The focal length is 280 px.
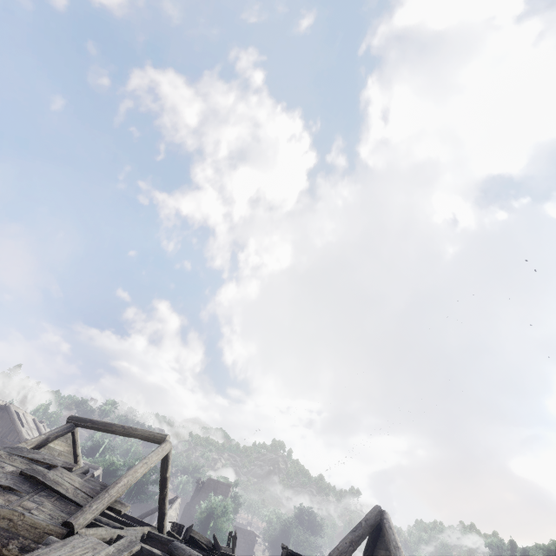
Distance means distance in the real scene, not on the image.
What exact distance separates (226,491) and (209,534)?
954cm

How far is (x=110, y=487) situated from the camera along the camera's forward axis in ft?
28.7

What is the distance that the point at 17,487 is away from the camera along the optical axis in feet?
27.0

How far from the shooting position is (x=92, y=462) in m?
35.1

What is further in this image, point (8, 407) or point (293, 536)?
point (293, 536)

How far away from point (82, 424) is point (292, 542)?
48.6 meters

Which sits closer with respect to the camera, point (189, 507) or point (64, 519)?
point (64, 519)

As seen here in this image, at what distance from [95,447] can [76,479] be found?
148ft

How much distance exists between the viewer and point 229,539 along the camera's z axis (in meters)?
13.5

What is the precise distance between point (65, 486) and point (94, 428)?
4.51m

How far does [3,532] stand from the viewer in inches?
277

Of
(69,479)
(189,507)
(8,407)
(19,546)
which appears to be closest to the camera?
(19,546)

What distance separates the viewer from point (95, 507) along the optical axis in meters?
7.95

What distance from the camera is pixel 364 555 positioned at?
443 inches

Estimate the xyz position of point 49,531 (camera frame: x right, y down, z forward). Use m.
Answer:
(-5.86, 6.48, 7.11)

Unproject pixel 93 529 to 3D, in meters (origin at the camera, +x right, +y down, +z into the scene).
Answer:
(-5.30, 7.22, 7.98)

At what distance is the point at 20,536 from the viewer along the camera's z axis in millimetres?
7023

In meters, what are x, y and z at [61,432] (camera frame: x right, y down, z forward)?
(-9.46, 6.73, 12.13)

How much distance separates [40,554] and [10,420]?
36.5 m

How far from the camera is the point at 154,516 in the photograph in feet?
145

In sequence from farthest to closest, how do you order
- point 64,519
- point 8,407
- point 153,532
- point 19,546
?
1. point 8,407
2. point 153,532
3. point 64,519
4. point 19,546

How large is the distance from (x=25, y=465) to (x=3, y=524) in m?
2.51
